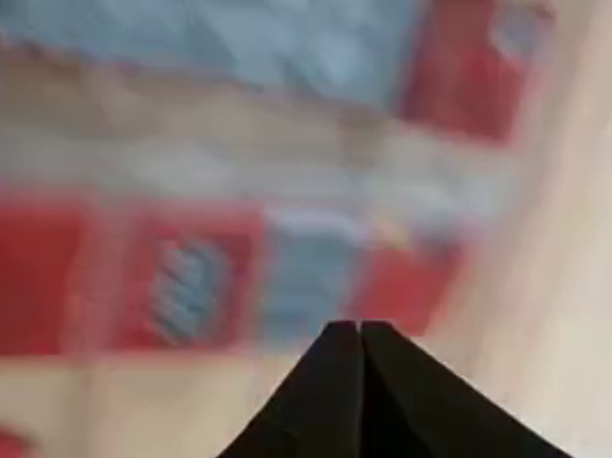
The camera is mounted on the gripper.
Camera-to-pixel (306, 305) range? Use millimeters. Tell me briefly.
In camera coordinates, pixel (306, 305) has a depth of 213 mm.

Need to know the nearer one: pixel (283, 413) or pixel (383, 85). Use a full sentence.
When pixel (283, 413) and pixel (383, 85) are compared by distance to the camera, the closer is pixel (283, 413).

Out of pixel (523, 378) and pixel (319, 74), which is closer in? Use a full sentence.
In the comparison between pixel (523, 378) and pixel (319, 74), the closer to the camera is pixel (319, 74).

Find the depth of pixel (468, 65). Use millimeters. Tell me briefly.
Pixel (468, 65) lies at roughly 204 mm from the camera.

